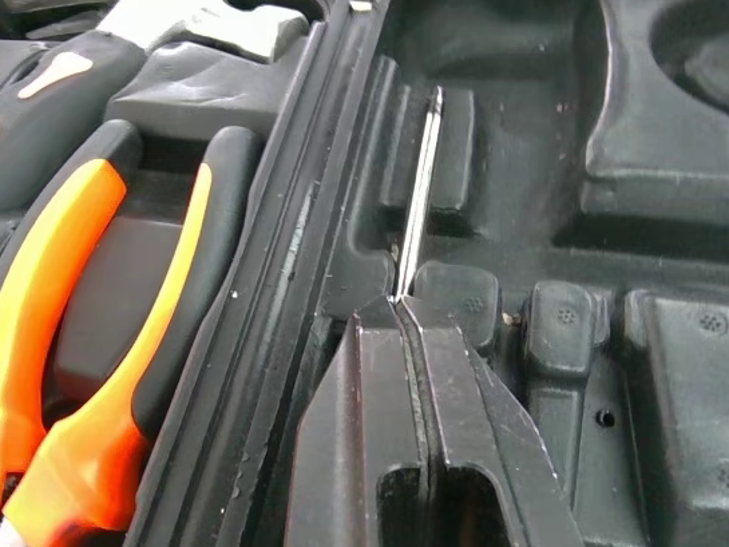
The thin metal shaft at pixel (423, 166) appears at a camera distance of 13.6 cm.
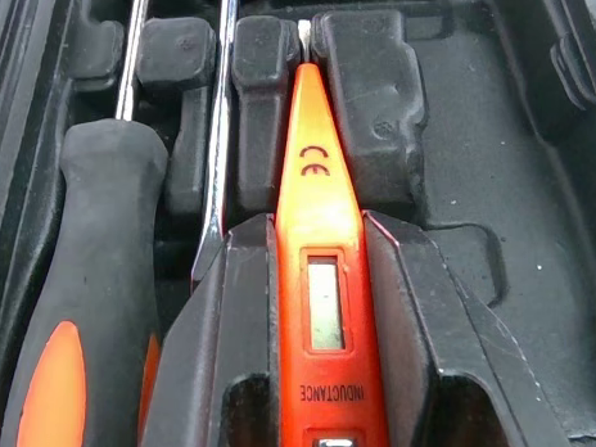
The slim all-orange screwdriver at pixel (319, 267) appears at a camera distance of 8.7 cm.
